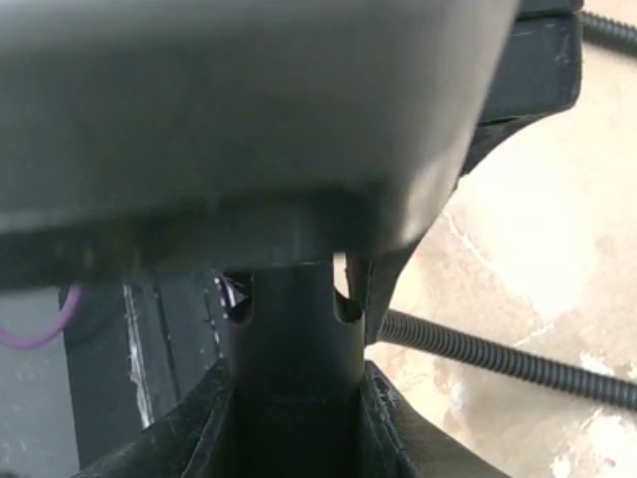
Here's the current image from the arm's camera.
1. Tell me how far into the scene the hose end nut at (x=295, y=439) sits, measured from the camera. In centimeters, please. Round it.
about 11 centimeters
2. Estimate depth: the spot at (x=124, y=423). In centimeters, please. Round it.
about 37 centimeters
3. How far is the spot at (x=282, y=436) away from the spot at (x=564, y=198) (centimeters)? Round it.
about 29 centimeters
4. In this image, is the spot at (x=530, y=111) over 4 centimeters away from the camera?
yes
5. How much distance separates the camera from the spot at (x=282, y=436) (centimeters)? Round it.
about 11 centimeters
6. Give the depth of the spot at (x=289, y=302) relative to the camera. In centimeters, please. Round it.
about 11 centimeters
